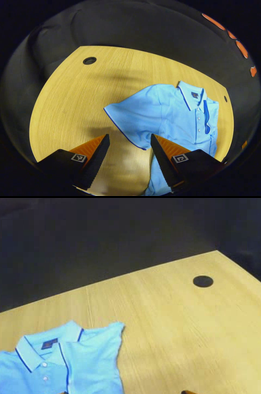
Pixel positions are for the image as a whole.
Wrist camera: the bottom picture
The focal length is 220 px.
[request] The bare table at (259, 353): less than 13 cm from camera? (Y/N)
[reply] N
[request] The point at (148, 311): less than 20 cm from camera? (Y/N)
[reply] N
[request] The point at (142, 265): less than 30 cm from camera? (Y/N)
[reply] N
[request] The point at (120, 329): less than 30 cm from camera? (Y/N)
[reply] N
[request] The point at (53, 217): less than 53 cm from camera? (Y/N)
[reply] Y
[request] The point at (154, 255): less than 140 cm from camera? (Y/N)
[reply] Y
